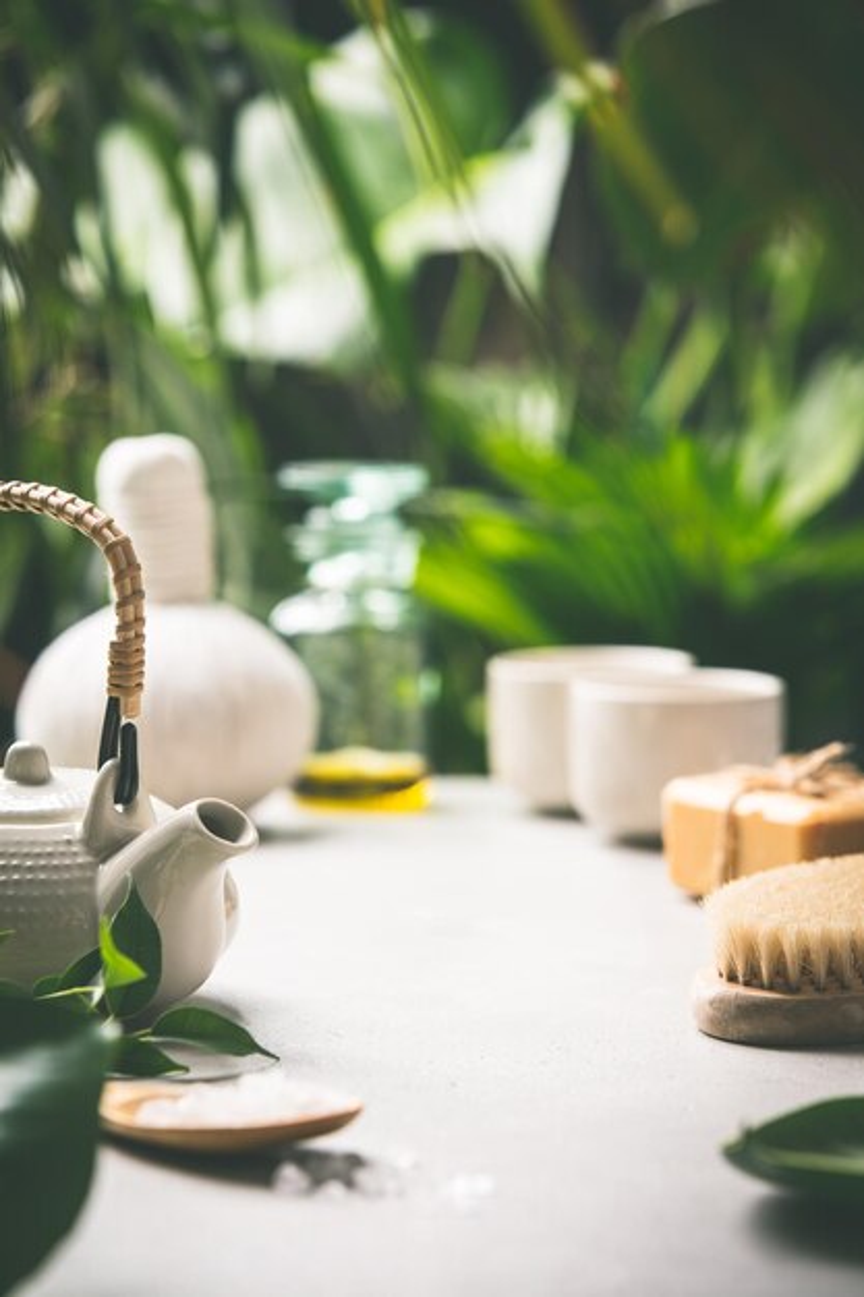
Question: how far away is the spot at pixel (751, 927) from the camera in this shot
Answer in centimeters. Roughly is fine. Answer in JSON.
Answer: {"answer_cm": 77}

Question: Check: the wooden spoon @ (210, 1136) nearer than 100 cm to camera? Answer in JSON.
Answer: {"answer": true}

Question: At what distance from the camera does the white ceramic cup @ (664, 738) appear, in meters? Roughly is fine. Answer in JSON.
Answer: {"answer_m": 1.01}

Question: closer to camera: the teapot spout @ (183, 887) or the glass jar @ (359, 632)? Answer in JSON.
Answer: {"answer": "teapot spout"}

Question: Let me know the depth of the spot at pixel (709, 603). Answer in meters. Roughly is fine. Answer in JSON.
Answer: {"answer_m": 1.36}

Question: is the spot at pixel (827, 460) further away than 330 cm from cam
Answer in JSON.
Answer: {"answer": false}

